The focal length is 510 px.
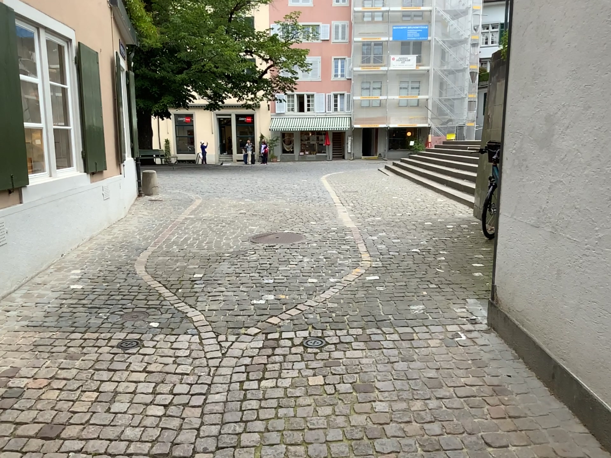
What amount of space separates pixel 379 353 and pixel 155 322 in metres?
1.59

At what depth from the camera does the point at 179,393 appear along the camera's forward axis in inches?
106

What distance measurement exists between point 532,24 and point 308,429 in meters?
2.45

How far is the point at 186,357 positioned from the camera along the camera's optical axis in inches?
121

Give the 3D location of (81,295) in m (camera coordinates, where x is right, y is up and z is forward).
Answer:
(-1.76, -0.53, 4.08)

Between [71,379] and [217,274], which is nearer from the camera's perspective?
[71,379]

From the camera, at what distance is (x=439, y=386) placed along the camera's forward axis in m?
2.66

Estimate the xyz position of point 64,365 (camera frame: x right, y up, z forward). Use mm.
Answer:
(-1364, -785, 2938)

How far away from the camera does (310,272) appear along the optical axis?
4754mm

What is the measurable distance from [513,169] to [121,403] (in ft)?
8.34

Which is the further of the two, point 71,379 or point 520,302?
point 520,302

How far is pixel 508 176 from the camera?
10.2 ft

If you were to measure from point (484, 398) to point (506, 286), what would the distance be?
88 cm

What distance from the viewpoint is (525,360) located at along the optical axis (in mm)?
2865

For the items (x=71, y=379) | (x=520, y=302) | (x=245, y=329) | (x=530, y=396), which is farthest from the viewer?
(x=245, y=329)

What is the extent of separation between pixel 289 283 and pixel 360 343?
1327mm

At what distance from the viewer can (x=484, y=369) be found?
9.25ft

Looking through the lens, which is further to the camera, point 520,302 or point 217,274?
point 217,274

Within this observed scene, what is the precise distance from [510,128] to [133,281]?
10.7 ft

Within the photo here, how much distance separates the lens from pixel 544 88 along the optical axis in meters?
2.70

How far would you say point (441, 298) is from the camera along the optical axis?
3979 mm

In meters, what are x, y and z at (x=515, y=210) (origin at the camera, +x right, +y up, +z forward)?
(1.28, 0.11, 3.02)

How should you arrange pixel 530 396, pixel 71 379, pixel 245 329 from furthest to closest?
pixel 245 329 > pixel 71 379 > pixel 530 396
